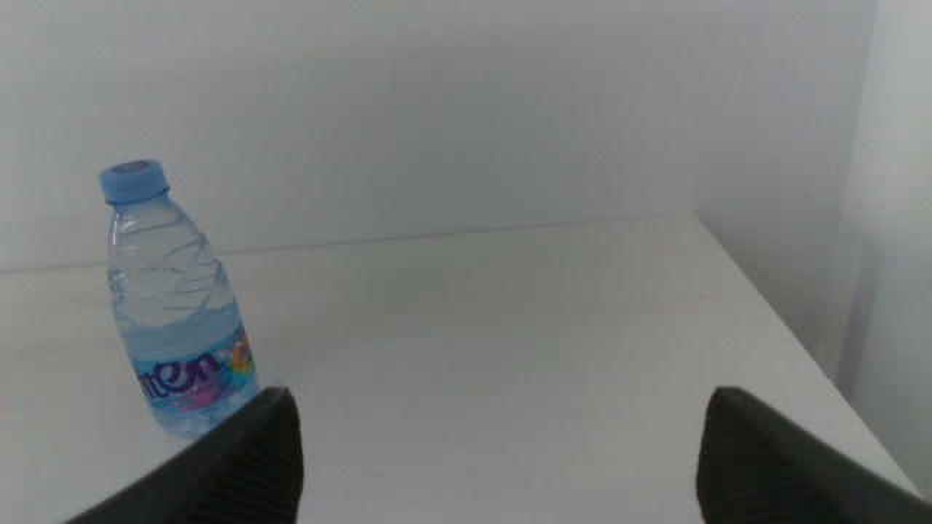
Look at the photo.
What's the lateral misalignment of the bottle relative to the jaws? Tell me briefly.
Approximately 16.6 cm to the left.
